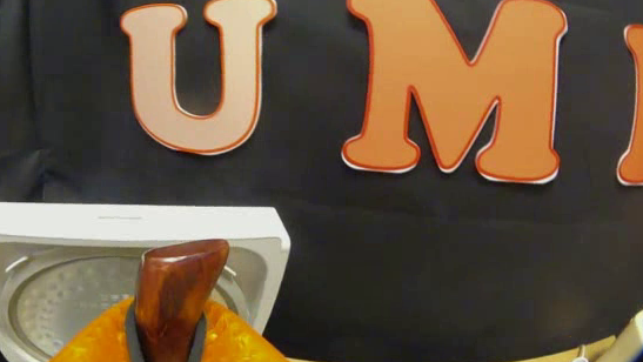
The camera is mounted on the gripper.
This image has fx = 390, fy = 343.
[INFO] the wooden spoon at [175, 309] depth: 4 inches
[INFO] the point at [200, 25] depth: 23 inches
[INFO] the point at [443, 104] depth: 22 inches
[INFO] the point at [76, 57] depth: 25 inches
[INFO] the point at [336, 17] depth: 21 inches
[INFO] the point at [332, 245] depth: 25 inches
